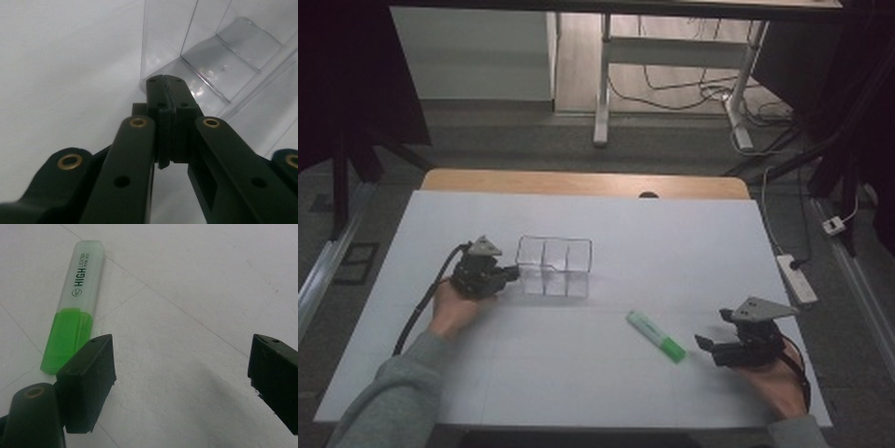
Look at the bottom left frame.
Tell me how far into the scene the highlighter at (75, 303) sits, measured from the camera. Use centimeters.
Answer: ~14.2 centimeters
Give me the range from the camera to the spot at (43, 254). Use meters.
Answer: ~0.194 meters
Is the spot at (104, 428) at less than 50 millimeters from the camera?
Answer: No
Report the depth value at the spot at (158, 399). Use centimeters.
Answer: ~12.0 centimeters
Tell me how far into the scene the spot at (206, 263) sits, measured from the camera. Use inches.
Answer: ~7.1 inches
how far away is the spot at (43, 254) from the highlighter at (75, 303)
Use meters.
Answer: ~0.089 meters
